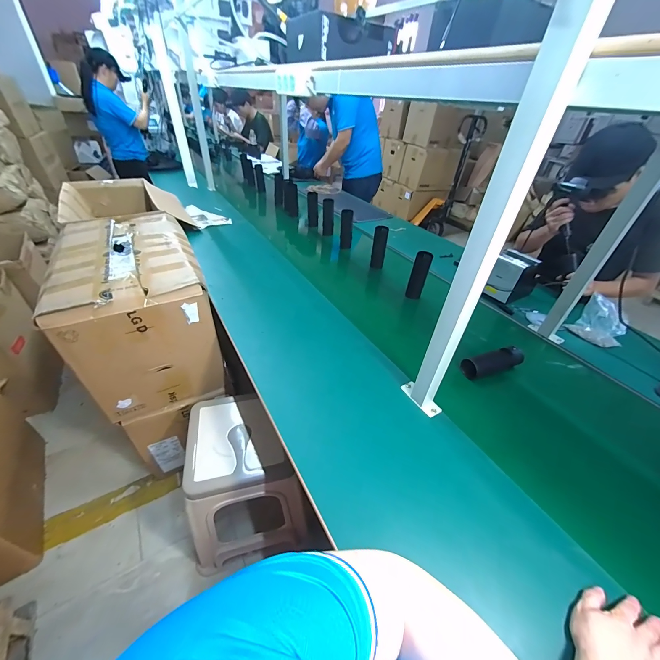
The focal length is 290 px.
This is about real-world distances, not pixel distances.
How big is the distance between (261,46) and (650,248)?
6.022 ft

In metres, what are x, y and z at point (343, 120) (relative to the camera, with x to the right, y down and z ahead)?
(0.102, -1.569, 2.169)

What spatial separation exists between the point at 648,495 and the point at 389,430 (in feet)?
1.87

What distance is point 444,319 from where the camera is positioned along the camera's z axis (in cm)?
53.7

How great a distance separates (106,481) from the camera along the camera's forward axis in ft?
4.24

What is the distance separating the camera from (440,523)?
0.50 meters

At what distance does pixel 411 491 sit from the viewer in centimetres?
56.2

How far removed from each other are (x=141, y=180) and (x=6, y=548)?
175.6cm

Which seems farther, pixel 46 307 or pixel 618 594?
pixel 46 307

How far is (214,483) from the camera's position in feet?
2.54

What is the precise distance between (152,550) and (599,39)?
161.9 cm

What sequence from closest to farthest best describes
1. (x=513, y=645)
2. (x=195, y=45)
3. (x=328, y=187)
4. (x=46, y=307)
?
(x=513, y=645)
(x=46, y=307)
(x=195, y=45)
(x=328, y=187)

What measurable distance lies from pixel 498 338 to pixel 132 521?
5.079 ft

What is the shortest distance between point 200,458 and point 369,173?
2478 mm

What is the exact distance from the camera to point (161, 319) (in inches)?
31.77

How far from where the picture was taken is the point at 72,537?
1.06 m

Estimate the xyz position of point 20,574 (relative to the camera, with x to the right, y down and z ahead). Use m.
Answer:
(-1.028, 0.810, 0.964)

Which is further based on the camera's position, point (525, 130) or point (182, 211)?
point (182, 211)

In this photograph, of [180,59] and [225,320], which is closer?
[225,320]

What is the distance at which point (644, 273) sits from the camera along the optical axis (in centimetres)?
115.9

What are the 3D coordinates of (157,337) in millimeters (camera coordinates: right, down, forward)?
(-499, 22, 838)

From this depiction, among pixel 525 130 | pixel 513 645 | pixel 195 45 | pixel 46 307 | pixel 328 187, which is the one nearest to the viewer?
pixel 525 130

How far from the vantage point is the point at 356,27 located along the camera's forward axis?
740 millimetres
